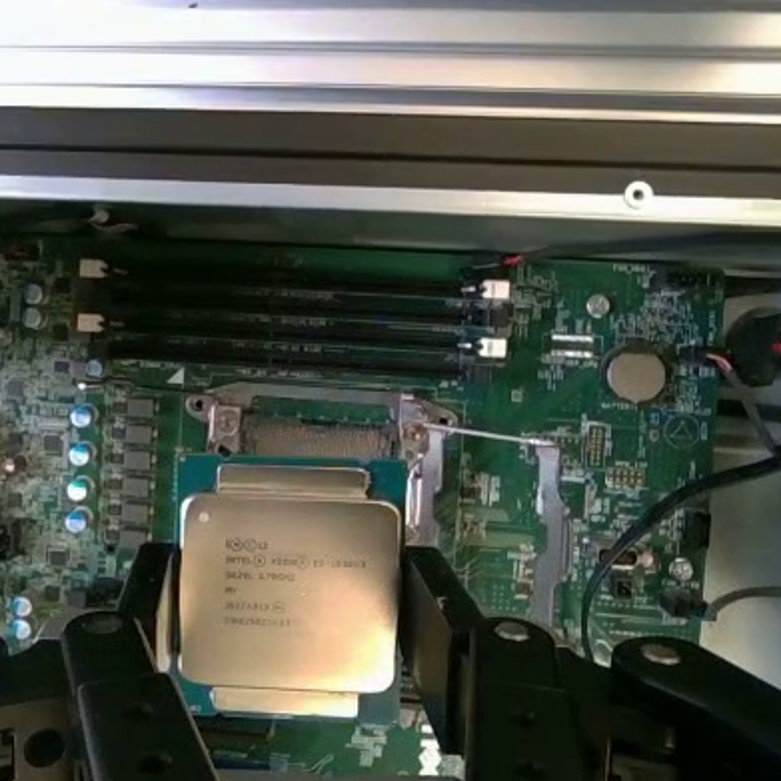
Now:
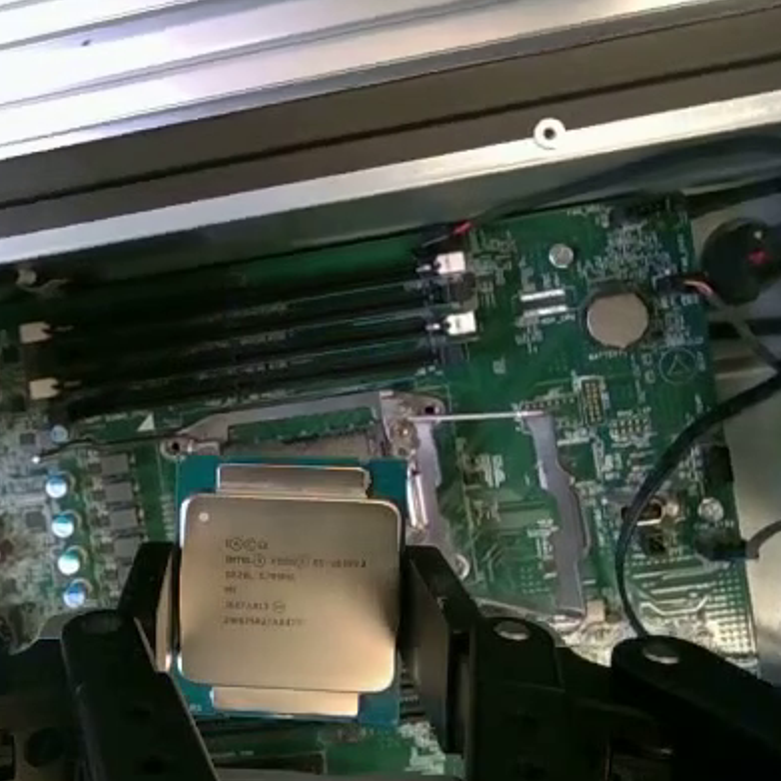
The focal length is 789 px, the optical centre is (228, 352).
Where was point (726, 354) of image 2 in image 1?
[728, 430]
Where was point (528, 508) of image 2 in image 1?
[514, 531]
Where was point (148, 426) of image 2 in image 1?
[178, 379]
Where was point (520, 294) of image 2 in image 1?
[552, 333]
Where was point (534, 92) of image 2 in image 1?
[635, 155]
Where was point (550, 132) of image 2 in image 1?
[639, 194]
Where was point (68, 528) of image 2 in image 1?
[83, 458]
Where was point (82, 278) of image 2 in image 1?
[149, 228]
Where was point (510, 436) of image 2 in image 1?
[512, 461]
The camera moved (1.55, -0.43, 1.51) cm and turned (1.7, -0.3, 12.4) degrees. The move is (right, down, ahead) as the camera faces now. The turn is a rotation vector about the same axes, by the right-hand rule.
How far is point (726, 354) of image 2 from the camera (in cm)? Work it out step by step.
Match in image 1: (728, 430)
Lens distortion: small
Without the rotation = (728, 430) rotated by (-1.7, 0.3, -12.4) degrees = (742, 343)
Parallax in x = 742 − 726 = 16 px
Pixels from centre = 742 − 228 = 514 px
Depth = (focal length × move right − pixels from centre × move ahead) / parallax = (789 × 1.55 − 514 × 1.51) / 16 = (1222.95 − 776.14) / 16 = 446.81 / 16 = 27.9 cm
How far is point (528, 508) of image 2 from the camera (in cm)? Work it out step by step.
Match in image 1: (514, 531)
Lens distortion: small
Without the rotation = (514, 531) rotated by (-1.7, 0.3, -12.4) degrees = (555, 489)
Parallax in x = 555 − 528 = 27 px
Pixels from centre = 555 − 228 = 327 px
Depth = (focal length × move right − pixels from centre × move ahead) / parallax = (789 × 1.55 − 327 × 1.51) / 27 = (1222.95 − 493.77) / 27 = 729.18 / 27 = 27.0 cm
